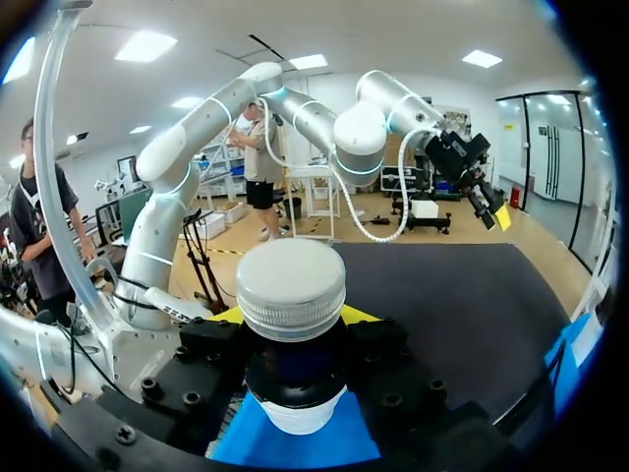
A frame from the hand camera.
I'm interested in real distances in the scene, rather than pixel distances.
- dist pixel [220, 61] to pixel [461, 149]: 3.41 m
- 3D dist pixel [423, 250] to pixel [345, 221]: 2.17 m
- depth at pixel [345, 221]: 2.67 m
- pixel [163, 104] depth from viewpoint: 3.12 m
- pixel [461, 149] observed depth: 0.24 m
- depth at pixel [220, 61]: 2.16 m
